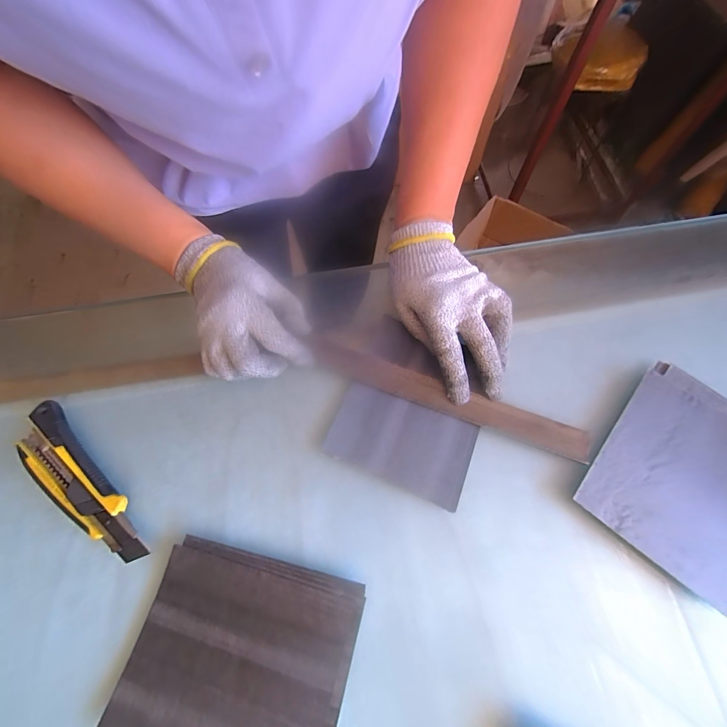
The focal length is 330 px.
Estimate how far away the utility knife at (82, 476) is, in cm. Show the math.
Edge pixels: (31, 411), (137, 559)
Physical span across the line of sight ≈ 15.1 cm
Apparent span = sqrt((137 - 31)^2 + (559 - 411)^2) = 182 px
Depth = focal length * physical span / apparent span = 330 * 15.1 / 182 = 27.4 cm
